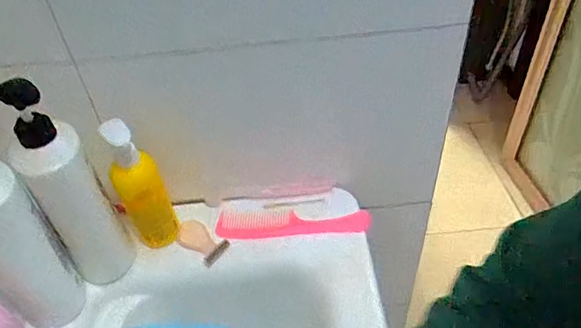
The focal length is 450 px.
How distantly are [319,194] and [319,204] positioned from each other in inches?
0.59

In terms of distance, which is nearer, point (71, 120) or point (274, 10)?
point (274, 10)

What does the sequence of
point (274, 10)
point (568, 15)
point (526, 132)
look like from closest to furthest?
point (274, 10) → point (568, 15) → point (526, 132)

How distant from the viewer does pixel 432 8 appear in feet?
1.539

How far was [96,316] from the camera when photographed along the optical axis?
1.879ft

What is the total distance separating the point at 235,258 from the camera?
0.612 metres

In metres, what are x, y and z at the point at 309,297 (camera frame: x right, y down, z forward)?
(0.025, 0.177, 0.606)

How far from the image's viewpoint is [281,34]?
52.3 centimetres

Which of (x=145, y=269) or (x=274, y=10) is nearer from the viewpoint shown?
(x=274, y=10)

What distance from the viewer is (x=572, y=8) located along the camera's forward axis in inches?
47.71

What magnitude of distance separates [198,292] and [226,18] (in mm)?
351

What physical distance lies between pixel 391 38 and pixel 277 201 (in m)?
0.276

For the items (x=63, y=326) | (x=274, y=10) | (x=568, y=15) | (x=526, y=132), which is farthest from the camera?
(x=526, y=132)

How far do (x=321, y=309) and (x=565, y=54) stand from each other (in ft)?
3.973

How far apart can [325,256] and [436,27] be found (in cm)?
31.7

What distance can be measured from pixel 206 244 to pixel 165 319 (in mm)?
106

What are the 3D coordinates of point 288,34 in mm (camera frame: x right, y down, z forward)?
(-3, -150, 521)

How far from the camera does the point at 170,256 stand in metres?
0.607

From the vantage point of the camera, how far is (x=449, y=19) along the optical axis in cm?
50.0

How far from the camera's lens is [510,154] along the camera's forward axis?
1733mm

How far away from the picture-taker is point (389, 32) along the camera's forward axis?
0.516m

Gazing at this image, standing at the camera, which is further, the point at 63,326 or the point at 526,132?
the point at 526,132

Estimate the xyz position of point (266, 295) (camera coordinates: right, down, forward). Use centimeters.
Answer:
(-3.3, 17.4, 60.7)
